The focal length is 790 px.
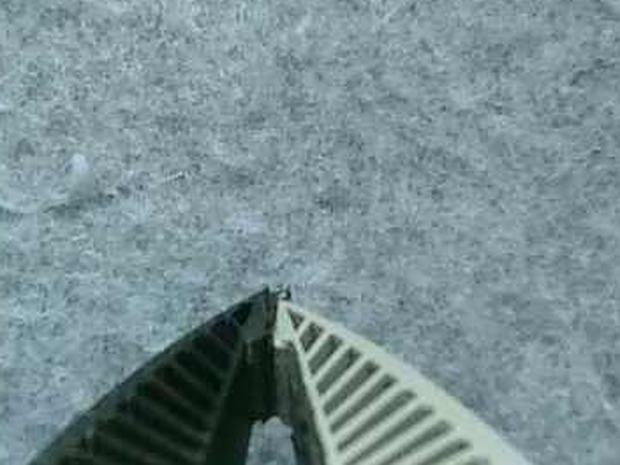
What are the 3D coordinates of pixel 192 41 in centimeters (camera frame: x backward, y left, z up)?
(-14.1, 2.1, 3.4)

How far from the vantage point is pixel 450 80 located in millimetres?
135

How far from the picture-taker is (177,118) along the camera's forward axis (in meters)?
0.141

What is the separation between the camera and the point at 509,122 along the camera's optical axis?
13.3 centimetres

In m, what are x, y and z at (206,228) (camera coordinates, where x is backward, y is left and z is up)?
(-0.139, 0.018, 0.001)

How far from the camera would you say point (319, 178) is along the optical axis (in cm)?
13.7

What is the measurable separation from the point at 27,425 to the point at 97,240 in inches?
1.34

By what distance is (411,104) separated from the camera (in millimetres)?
136

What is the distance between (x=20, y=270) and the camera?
14.2 centimetres

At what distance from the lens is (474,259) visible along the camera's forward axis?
0.133 metres

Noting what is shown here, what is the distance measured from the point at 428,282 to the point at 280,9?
0.054m

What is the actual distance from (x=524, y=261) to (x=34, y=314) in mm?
85

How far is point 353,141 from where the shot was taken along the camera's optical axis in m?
0.136

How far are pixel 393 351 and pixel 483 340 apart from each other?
1.5 centimetres

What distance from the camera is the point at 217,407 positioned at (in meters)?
0.104

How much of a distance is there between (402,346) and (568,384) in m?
0.027

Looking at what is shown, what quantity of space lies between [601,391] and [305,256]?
5.3 cm

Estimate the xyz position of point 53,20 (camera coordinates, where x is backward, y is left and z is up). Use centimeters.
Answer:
(-14.4, 4.7, 3.9)
